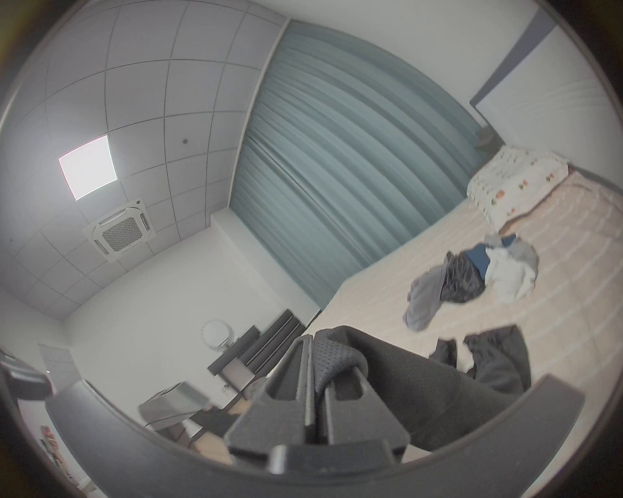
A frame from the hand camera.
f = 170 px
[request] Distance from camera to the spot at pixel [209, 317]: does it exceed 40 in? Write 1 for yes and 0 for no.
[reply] 1
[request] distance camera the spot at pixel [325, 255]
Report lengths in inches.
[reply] The depth is 93.4 in.
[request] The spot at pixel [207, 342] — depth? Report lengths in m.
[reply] Maybe 2.306 m.
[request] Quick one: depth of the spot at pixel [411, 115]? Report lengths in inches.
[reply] About 40.5 in.
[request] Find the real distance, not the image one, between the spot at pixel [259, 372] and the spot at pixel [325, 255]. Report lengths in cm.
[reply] Around 208.1 cm.
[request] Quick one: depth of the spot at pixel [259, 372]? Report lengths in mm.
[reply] 2189 mm from the camera.
